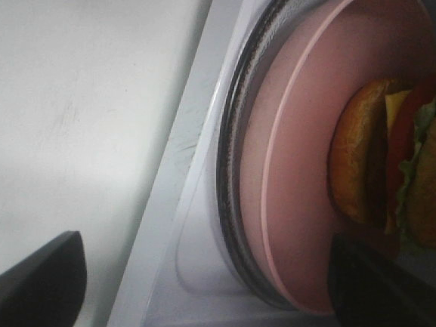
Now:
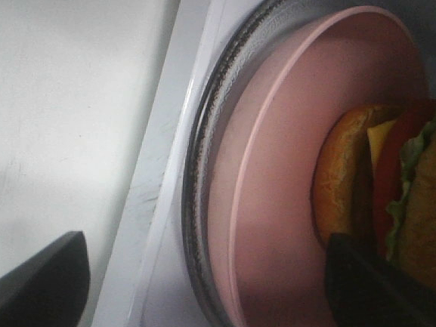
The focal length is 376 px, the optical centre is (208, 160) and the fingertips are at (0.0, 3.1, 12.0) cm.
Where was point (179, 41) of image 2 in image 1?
[220, 7]
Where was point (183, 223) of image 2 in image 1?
[217, 170]
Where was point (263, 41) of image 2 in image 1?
[295, 10]
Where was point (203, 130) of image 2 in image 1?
[240, 86]
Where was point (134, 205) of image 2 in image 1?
[173, 153]
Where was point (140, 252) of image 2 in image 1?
[178, 192]
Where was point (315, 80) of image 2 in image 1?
[339, 52]
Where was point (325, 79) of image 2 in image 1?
[348, 52]
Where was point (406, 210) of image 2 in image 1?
[417, 168]
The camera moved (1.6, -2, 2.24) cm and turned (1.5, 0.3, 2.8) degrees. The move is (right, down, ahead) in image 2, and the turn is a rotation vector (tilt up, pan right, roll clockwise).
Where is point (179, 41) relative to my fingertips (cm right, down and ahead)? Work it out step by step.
Match in image 1: (220, 7)
Lens distortion: small
Without the rotation = (220, 7) rotated by (-1.5, -0.3, -2.8) degrees = (211, 18)
Shift in x = 211 - 179 = 32 px
Pixels from centre = 211 - 208 = 3 px
Depth = (focal length * move right - pixels from centre * move ahead) / shift = (376 * 1.6 - 3 * 2.24) / 32 = (601.6 - 6.72) / 32 = 594.88 / 32 = 18.6 cm
Right of the camera = (x - centre x) * depth / focal length = (179 - 208) * 18.6 / 376 = -1.4 cm
Down from the camera = (y - centre y) * depth / focal length = (41 - 160) * 18.6 / 376 = -5.9 cm
From the fingertips = (right, down, depth) - fingertips = (-1.4, -5.9, 18.6) - (0.0, 3.1, 12.0) = (-1.4, -9.0, 6.6) cm
If I closed now, would that point be between the fingertips? no
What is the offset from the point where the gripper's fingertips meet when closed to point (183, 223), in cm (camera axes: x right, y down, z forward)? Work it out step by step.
Match in image 1: (217, 170)
Lens distortion: small
Without the rotation = (217, 170) rotated by (-1.5, -0.3, -2.8) degrees = (216, 179)
Shift in y = 179 - 223 = -44 px
Pixels from centre = 179 - 160 = 19 px
Depth = (focal length * move down - pixels from centre * move ahead) / shift = (376 * (-2) - 19 * 2.24) / (-44) = (-752 - 42.56) / (-44) = -794.56 / (-44) = 18.1 cm
Right of the camera = (x - centre x) * depth / focal length = (183 - 208) * 18.1 / 376 = -1.2 cm
Down from the camera = (y - centre y) * depth / focal length = (223 - 160) * 18.1 / 376 = 3.0 cm
From the fingertips = (right, down, depth) - fingertips = (-1.2, 3.0, 18.1) - (0.0, 3.1, 12.0) = (-1.2, -0.1, 6.1) cm
If I closed now, would that point be between the fingertips? no
